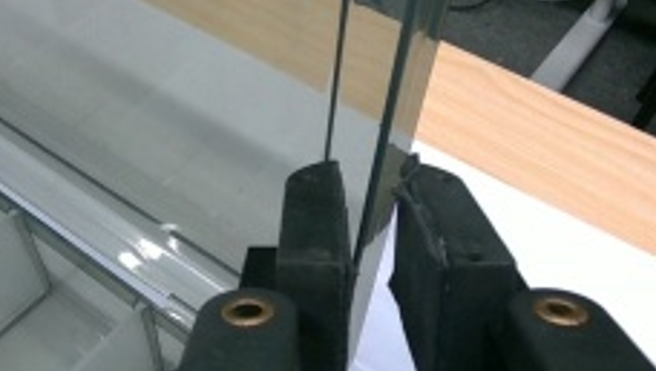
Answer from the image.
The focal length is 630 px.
camera to pixel <1, 231> distance pls 6.6 inches
Do you think pixel <553, 61> or pixel <487, 96> is closer to the camera? Pixel <487, 96>
For this image, determine the depth of pixel <519, 67>. 54.5 inches
How much farther into the scene does pixel <622, 271> lie than pixel <47, 248>? 2.1 inches
Where along the depth axis is pixel <574, 41>, counting from the camera? 56.2 inches
